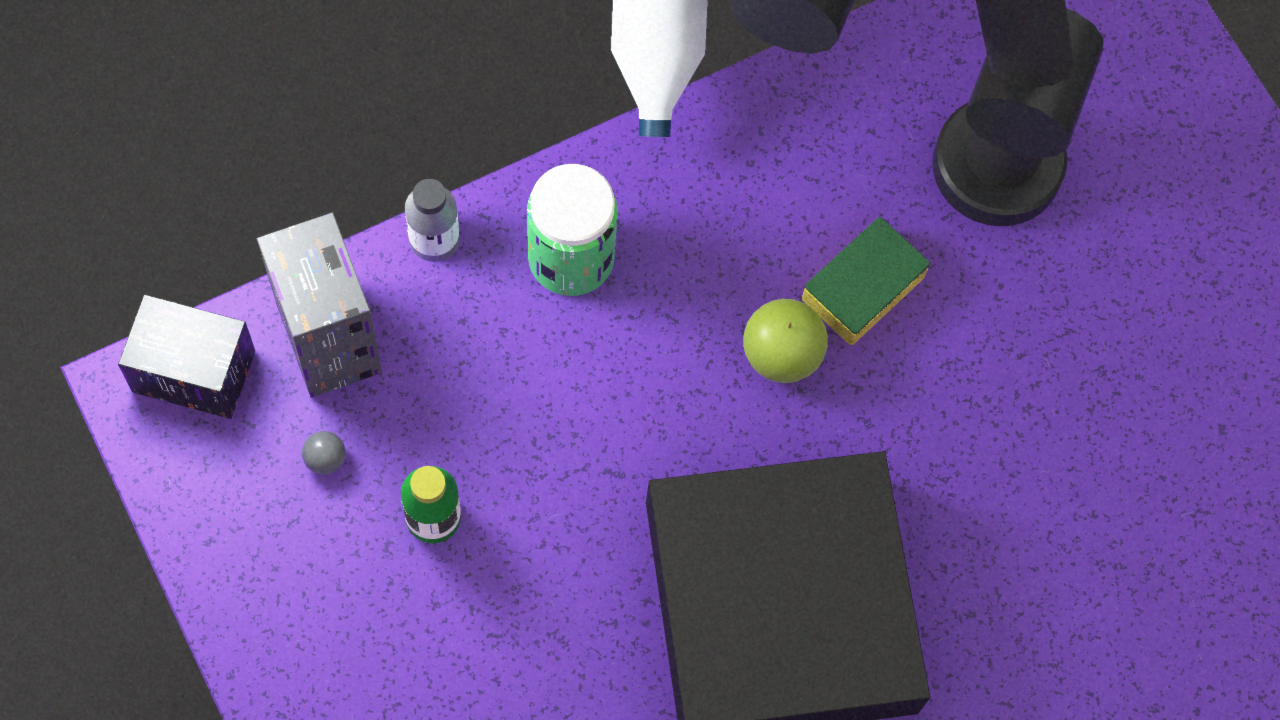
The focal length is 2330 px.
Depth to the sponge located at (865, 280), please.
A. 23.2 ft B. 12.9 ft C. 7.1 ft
C
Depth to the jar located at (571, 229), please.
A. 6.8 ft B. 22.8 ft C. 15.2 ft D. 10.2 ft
A
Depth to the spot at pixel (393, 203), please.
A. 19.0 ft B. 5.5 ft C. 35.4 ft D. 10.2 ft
D
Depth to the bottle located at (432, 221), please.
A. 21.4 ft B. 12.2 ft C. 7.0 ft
C
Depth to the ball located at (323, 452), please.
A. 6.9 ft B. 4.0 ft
A
